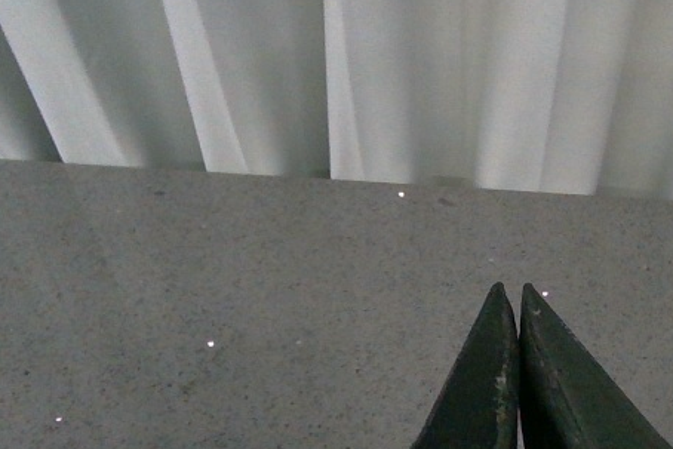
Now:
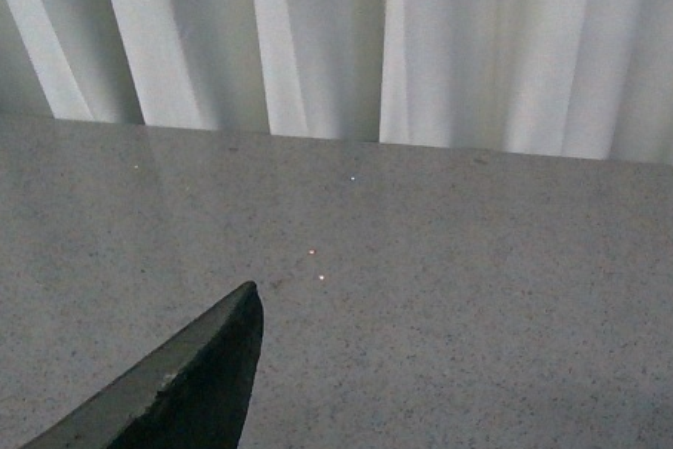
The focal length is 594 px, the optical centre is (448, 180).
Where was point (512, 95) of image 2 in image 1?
[481, 125]
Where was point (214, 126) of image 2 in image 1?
[140, 165]
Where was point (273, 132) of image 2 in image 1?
[208, 170]
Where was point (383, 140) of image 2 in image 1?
[334, 177]
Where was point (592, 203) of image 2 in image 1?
[575, 257]
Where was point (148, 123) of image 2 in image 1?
[66, 161]
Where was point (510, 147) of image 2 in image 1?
[482, 183]
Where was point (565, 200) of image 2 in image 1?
[544, 253]
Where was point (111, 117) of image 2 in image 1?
[23, 154]
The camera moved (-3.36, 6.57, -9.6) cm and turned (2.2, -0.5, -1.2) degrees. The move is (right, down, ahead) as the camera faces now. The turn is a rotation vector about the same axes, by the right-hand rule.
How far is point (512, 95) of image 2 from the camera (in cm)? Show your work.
Same point in image 1: (481, 125)
Lens distortion: small
With the camera's turn undone = (481, 125) rotated by (-2.2, 0.5, 1.2) degrees = (487, 149)
Shift in y = 149 - 95 = 54 px
Pixels from centre = 149 - 180 = -31 px
Depth = (focal length × move down - pixels from centre × move ahead) / shift = (594 × 6.57 - (-31) × (-9.6)) / 54 = (3902.58 - 297.6) / 54 = 3604.98 / 54 = 66.8 cm
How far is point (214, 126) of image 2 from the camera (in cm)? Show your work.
Same point in image 1: (140, 165)
Lens distortion: small
With the camera's turn undone = (140, 165) rotated by (-2.2, 0.5, 1.2) degrees = (147, 181)
Shift in x = 147 - 214 = -67 px
Pixels from centre = 147 - 448 = -301 px
Depth = (focal length × move right - pixels from centre × move ahead) / shift = (594 × (-3.36) - (-301) × (-9.6)) / (-67) = (-1995.84 - 2889.6) / (-67) = -4885.44 / (-67) = 72.9 cm
